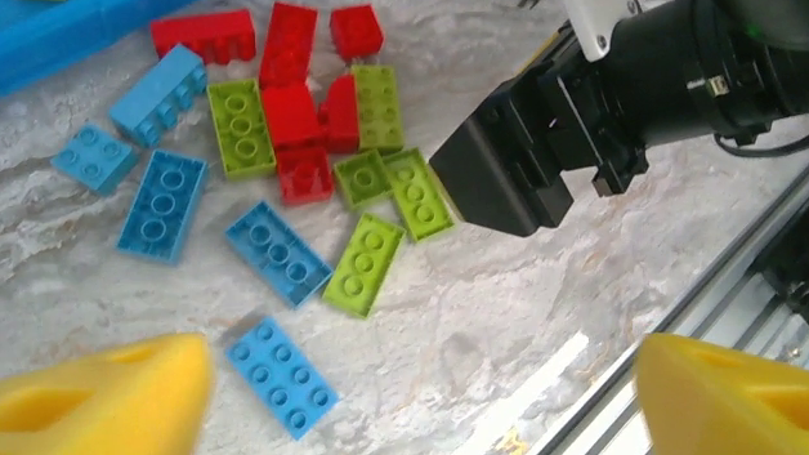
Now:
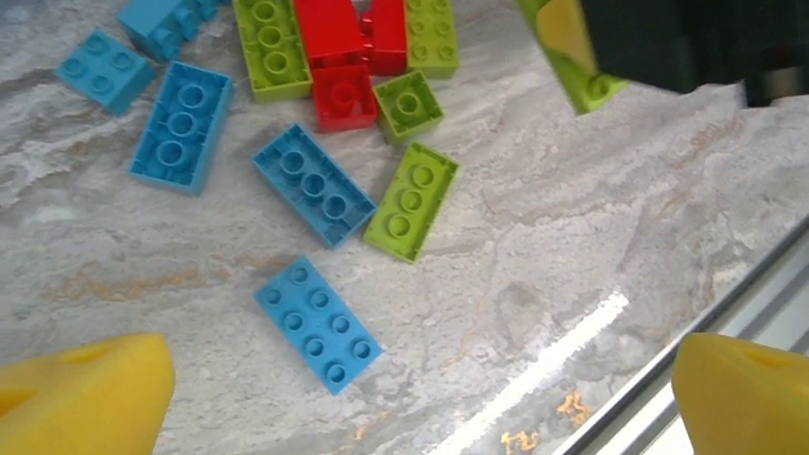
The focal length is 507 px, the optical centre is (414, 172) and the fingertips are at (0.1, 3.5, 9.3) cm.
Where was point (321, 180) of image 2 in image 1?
[285, 249]
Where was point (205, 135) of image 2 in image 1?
[183, 213]
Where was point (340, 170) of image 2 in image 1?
[302, 239]
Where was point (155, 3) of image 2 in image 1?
[141, 101]
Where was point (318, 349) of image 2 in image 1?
[282, 399]
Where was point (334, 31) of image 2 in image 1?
[295, 120]
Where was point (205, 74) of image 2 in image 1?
[183, 159]
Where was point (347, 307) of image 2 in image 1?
[308, 360]
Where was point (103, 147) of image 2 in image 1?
[91, 224]
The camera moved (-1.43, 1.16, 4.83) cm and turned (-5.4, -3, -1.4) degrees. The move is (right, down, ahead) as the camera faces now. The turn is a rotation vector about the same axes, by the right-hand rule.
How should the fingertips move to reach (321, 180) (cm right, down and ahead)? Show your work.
In image 1: (285, 249)
Lens distortion: small
With the camera's turn undone = (285, 249) rotated by (5.4, 3, 1.4) degrees = (313, 197)
Parallax in y = 197 − 180 = 17 px
Pixels from centre = 197 − 172 = 25 px
Depth = (focal length × move down − pixels from centre × move ahead) ÷ parallax = (507 × 1.16 − 25 × 4.83) ÷ 17 = (588.12 − 120.75) ÷ 17 = 467.37 ÷ 17 = 27.5 cm
Right of the camera = (x − centre x) × depth ÷ focal length = (321 − 414) × 27.5 ÷ 507 = -5.0 cm
Down from the camera = (y − centre y) × depth ÷ focal length = (180 − 172) × 27.5 ÷ 507 = 0.4 cm
Offset = (right, down, depth) − fingertips = (-5.0, 0.4, 27.5) − (0.1, 3.5, 9.3) = (-5.1, -3.1, 18.2) cm
Between the fingers? no
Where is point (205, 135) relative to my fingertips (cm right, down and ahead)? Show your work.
In image 1: (183, 213)
Lens distortion: small
With the camera's turn undone = (183, 213) rotated by (5.4, 3, 1.4) degrees = (215, 160)
Parallax in y = 160 − 135 = 25 px
Pixels from centre = 160 − 172 = -12 px
Depth = (focal length × move down − pixels from centre × move ahead) ÷ parallax = (507 × 1.16 − (-12) × 4.83) ÷ 25 = (588.12 − (-57.96)) ÷ 25 = 646.08 ÷ 25 = 25.8 cm
Right of the camera = (x − centre x) × depth ÷ focal length = (205 − 414) × 25.8 ÷ 507 = -10.6 cm
Down from the camera = (y − centre y) × depth ÷ focal length = (135 − 172) × 25.8 ÷ 507 = -1.9 cm
Offset = (right, down, depth) − fingertips = (-10.6, -1.9, 25.8) − (0.1, 3.5, 9.3) = (-10.7, -5.4, 16.5) cm
Between the fingers? no
